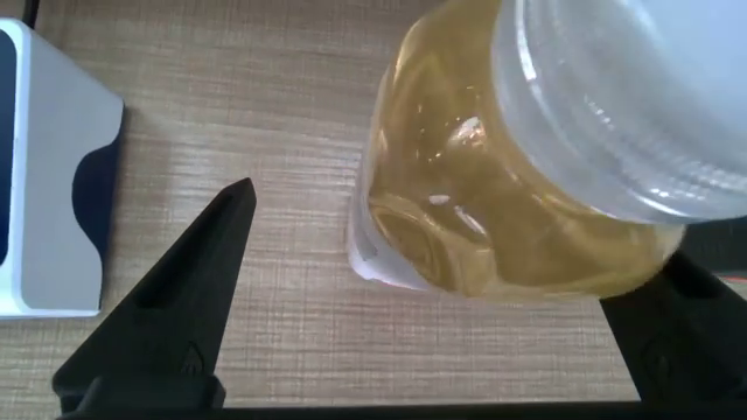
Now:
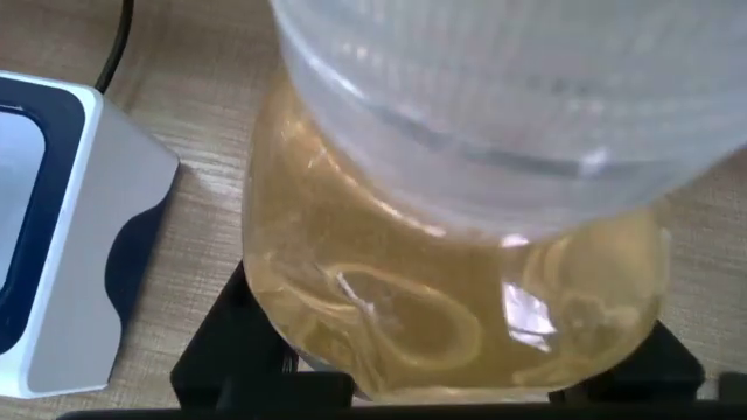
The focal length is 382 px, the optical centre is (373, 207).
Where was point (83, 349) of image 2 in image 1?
[69, 275]
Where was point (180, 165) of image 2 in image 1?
[125, 107]
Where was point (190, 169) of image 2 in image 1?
[137, 110]
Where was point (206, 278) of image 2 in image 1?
[173, 208]
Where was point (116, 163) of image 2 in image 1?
[60, 98]
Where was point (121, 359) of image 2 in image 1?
[108, 291]
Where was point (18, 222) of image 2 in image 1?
out of view
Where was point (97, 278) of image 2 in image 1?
[67, 209]
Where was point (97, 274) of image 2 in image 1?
[66, 206]
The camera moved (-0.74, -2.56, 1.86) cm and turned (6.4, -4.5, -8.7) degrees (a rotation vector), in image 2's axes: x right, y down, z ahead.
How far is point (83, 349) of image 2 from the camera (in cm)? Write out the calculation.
Match in image 1: (69, 275)
Lens distortion: small
Without the rotation = (69, 275) rotated by (-6.4, 4.5, 8.7) degrees = (101, 271)
Parallax in y = 271 - 349 = -78 px
Pixels from centre = 271 - 207 = 64 px
Depth = (focal length * move down - pixels from centre * move ahead) / parallax = (382 * (-2.56) - 64 * 1.86) / (-78) = (-977.92 - 119.04) / (-78) = -1096.96 / (-78) = 14.1 cm
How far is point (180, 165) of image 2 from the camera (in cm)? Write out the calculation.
Match in image 1: (125, 107)
Lens distortion: small
Without the rotation = (125, 107) rotated by (-6.4, 4.5, 8.7) degrees = (185, 123)
Parallax in y = 123 - 165 = -42 px
Pixels from centre = 123 - 207 = -84 px
Depth = (focal length * move down - pixels from centre * move ahead) / parallax = (382 * (-2.56) - (-84) * 1.86) / (-42) = (-977.92 - (-156.24)) / (-42) = -821.68 / (-42) = 19.6 cm
